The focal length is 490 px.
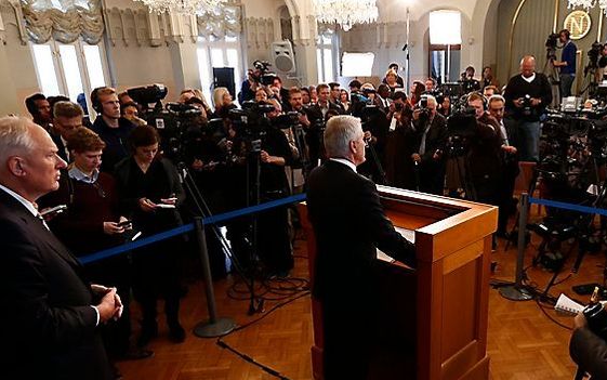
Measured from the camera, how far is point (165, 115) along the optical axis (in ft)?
15.3

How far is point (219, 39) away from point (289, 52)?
71.6 inches

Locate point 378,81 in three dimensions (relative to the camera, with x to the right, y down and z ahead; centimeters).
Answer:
(241, -334, 1523)

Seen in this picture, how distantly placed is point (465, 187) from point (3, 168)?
4296mm

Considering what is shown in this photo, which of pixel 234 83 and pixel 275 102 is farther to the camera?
pixel 234 83

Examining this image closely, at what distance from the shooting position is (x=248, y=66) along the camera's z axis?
1388cm

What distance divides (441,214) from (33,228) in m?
1.92

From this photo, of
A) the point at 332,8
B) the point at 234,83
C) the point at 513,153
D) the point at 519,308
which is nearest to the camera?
the point at 519,308

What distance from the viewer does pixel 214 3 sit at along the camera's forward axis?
929 cm

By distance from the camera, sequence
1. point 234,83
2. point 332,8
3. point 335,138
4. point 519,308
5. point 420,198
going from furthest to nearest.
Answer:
point 234,83, point 332,8, point 519,308, point 420,198, point 335,138

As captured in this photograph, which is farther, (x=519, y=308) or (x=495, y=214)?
(x=519, y=308)

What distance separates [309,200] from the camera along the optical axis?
2.42 m

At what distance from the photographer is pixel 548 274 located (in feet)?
14.4

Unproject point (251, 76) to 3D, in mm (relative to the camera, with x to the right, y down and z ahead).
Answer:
(-899, -2163, 9921)

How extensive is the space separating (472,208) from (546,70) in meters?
10.6

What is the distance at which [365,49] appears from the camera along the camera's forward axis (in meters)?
15.3

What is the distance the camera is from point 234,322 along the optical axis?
411 cm

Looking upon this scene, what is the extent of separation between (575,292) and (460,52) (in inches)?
421

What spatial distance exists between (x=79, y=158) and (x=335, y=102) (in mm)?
4026

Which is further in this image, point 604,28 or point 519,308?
point 604,28

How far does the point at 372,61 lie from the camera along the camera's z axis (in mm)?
14319

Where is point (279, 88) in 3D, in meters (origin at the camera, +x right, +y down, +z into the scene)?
(-0.30, -1.56, 7.91)

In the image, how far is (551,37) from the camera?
8636 mm
